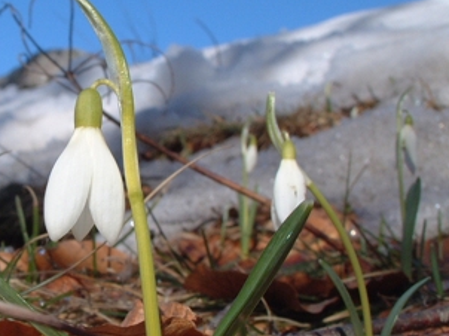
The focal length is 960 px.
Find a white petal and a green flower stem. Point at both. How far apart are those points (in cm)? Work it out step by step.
White petal: pixel (106, 191), depth ≈ 16.4 cm
Green flower stem: pixel (134, 204), depth ≈ 16.4 cm
Difference across the image ≈ 0.5 cm
Depth difference = 16.4 − 16.4 = 0.0 cm
Straight-line distance = √(difference across the image² + depth difference²) = √(0.5² + 0.0²) = 0.5 cm
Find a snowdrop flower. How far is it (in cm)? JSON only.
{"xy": [85, 180], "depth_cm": 16.5}
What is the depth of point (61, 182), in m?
0.164
